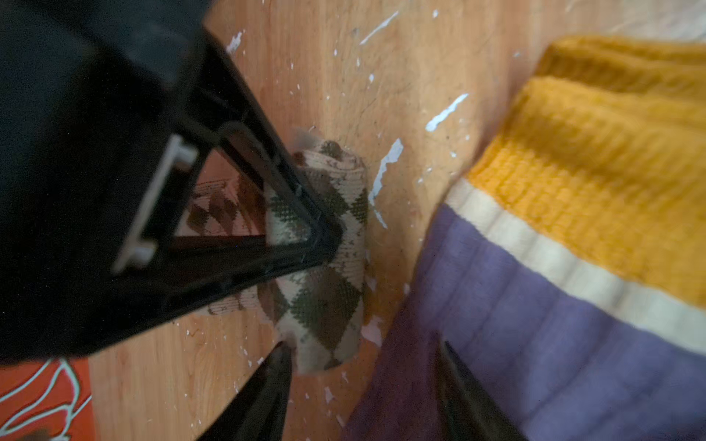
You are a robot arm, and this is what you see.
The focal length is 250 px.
offset fingertips→the purple ribbed sock at (535, 324), gripper frame, all three axes
Measure in cm. No need to be exact.
Right 6 cm, up 2 cm, back 0 cm

By how much, and which way, is the beige argyle sock at (328, 301) off to the side of the gripper? Measure in cm. No need to be exact.
Left 1 cm

Quick one: in the hand's frame, is the beige argyle sock at (328, 301) up or down from the tool line, and how far? Measure in cm. No need to be exact.
Up 1 cm

